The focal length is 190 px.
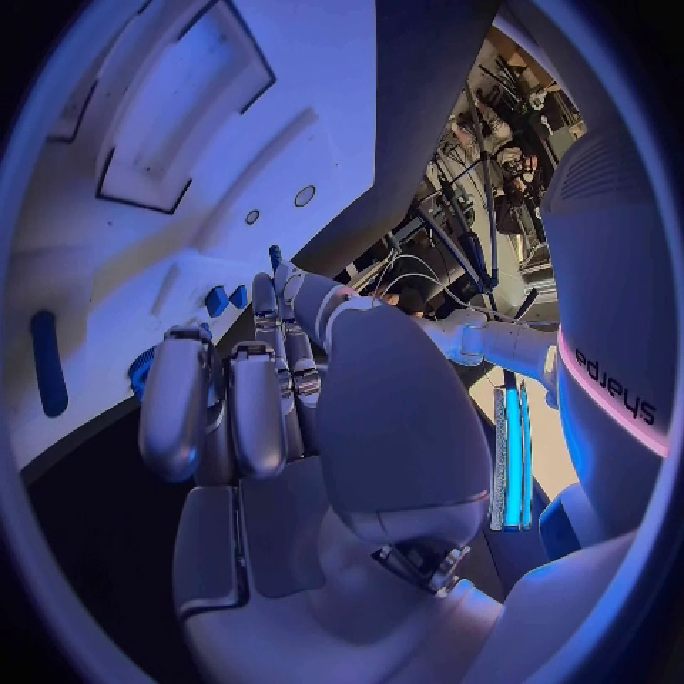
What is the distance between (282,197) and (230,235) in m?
0.050

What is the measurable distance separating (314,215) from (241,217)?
0.105m

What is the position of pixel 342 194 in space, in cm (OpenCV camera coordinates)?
(0.7, -14.3, 20.8)

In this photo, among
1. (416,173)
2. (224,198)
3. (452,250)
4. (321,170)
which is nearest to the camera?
(224,198)

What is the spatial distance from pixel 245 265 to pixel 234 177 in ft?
0.342

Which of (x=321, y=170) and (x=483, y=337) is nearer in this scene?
(x=321, y=170)

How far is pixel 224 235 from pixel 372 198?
0.816 feet

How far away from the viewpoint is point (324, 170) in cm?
14.6

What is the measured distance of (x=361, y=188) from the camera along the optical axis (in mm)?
228

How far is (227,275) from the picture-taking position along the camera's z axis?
175 millimetres

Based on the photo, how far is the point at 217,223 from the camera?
0.112 metres

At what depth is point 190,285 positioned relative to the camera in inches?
5.52

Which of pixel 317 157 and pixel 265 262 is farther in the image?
pixel 265 262

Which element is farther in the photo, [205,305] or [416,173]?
[416,173]

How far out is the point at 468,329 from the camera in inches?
15.25

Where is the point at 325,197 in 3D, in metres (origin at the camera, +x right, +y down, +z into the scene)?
(-0.012, -0.125, 0.187)

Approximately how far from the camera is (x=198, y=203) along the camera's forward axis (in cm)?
8.8

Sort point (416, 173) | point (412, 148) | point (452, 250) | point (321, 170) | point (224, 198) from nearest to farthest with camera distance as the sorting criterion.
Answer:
point (224, 198), point (321, 170), point (412, 148), point (416, 173), point (452, 250)

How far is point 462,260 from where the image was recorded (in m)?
0.551

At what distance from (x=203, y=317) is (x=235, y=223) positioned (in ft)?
0.404

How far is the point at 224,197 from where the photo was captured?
9.9cm

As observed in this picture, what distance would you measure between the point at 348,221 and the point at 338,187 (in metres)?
0.127

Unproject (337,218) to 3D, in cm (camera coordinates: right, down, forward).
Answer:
(0.0, -14.8, 26.9)
